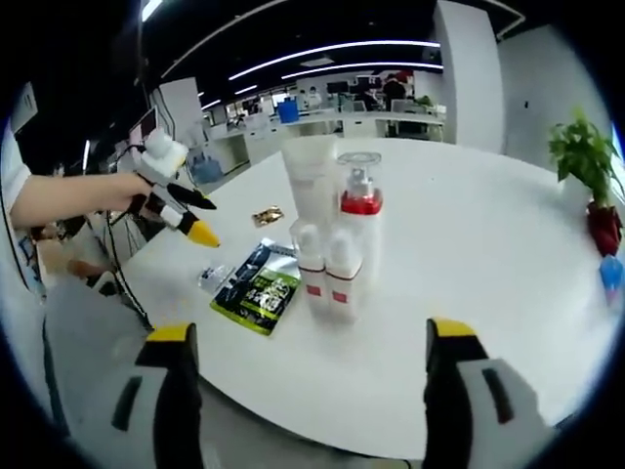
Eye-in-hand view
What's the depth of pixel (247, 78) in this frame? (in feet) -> Approximately 13.8 feet
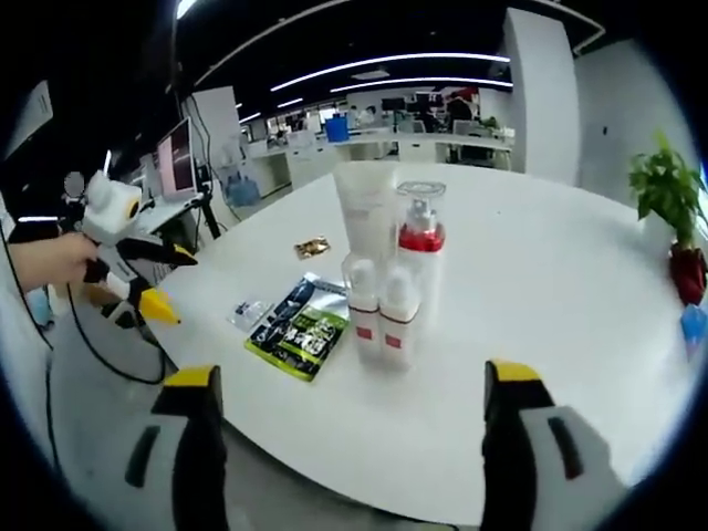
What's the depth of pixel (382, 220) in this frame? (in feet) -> Approximately 0.6 feet
